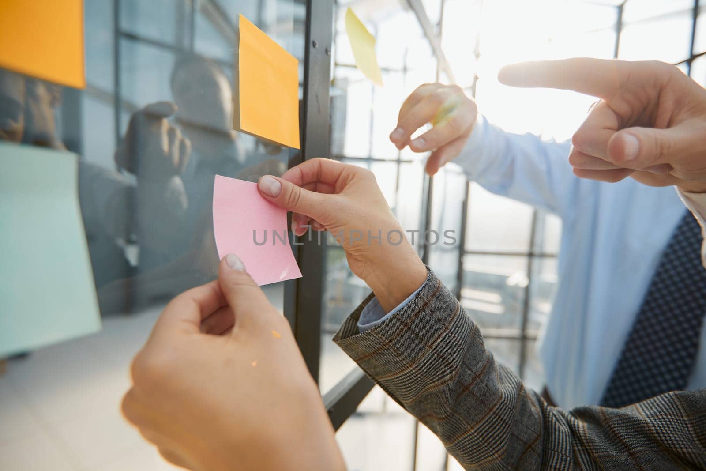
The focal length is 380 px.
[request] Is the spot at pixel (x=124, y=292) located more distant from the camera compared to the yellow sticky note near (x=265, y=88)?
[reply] No.
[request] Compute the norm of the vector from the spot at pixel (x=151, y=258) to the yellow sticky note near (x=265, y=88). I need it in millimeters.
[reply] 122 mm.
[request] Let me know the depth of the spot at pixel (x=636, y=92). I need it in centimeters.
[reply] 28.1 cm.
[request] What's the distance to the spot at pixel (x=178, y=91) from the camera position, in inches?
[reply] 7.7 in.
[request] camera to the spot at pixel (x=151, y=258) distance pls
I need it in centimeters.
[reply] 19.4 cm.
